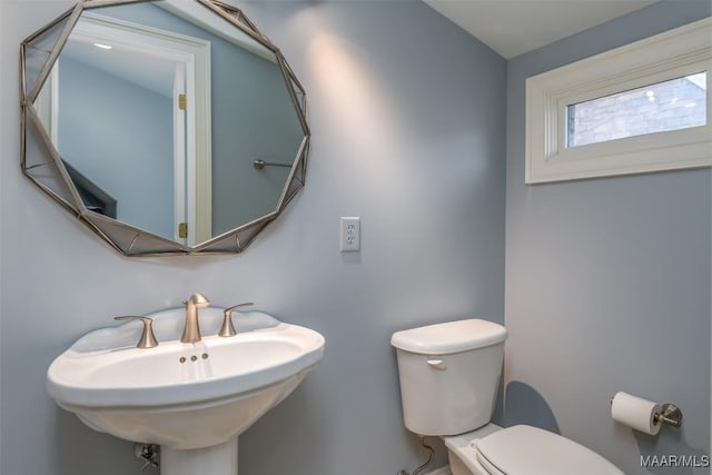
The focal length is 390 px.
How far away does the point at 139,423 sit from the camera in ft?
2.55

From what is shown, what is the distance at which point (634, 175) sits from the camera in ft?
4.81

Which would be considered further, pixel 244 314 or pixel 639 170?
pixel 639 170

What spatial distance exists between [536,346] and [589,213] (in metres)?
0.64

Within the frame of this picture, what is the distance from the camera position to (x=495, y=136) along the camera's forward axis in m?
1.86

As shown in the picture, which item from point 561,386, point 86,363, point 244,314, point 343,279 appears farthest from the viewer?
point 561,386

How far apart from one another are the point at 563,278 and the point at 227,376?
57.7 inches

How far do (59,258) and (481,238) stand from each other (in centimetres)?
156

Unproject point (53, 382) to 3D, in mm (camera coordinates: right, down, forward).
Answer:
(-584, 280, 759)

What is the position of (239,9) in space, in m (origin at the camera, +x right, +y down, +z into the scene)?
(-0.36, -0.70, 1.21)

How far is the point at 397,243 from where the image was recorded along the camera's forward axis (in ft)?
5.09

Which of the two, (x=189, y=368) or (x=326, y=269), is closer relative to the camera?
(x=189, y=368)

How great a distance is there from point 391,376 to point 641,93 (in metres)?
1.45

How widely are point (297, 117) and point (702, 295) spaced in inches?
57.6

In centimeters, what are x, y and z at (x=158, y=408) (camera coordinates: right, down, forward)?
(-38, 33, 75)

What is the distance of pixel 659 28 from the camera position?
4.58 ft

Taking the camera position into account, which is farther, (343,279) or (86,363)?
(343,279)

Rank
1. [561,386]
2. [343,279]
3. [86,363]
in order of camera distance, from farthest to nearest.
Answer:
[561,386], [343,279], [86,363]

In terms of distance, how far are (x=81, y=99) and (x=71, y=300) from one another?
0.51m

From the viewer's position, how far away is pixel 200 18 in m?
1.16

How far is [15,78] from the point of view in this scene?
0.93 metres

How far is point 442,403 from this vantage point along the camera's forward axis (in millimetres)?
1433

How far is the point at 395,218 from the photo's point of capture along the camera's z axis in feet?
5.06
